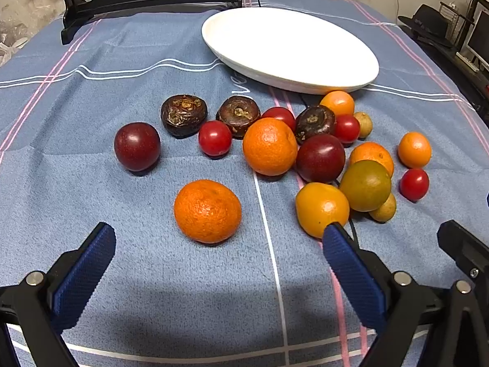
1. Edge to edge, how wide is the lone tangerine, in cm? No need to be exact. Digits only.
4
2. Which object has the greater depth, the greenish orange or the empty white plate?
empty white plate
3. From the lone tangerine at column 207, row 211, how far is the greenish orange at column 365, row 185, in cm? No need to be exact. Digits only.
11
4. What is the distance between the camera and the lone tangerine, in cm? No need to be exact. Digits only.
15
